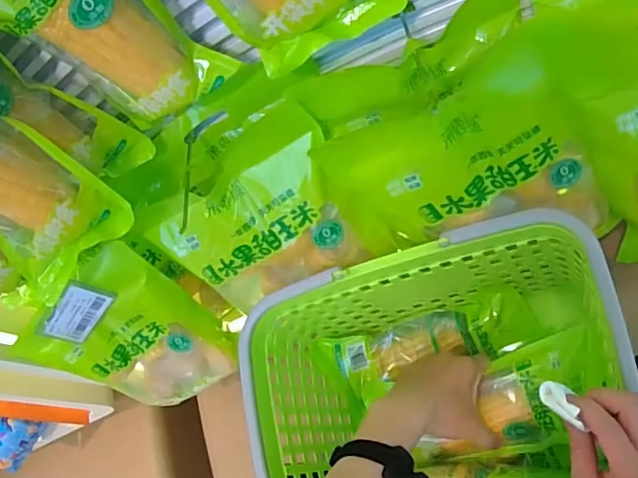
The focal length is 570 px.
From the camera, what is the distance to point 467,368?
0.54 meters

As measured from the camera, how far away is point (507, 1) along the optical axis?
0.46m

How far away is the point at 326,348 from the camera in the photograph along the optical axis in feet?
2.29

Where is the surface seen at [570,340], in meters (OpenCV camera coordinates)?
(0.258, 0.103, 0.538)

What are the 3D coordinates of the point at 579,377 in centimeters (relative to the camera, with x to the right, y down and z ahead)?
(25.7, 13.7, 51.0)

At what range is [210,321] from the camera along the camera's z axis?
65.8 centimetres

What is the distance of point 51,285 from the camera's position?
0.48 metres

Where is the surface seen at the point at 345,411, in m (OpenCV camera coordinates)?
(0.030, 0.216, 0.697)

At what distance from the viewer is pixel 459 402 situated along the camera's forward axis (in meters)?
0.52

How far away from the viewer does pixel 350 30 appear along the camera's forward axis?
426mm

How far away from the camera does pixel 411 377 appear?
0.53 meters

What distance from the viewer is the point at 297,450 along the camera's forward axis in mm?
600
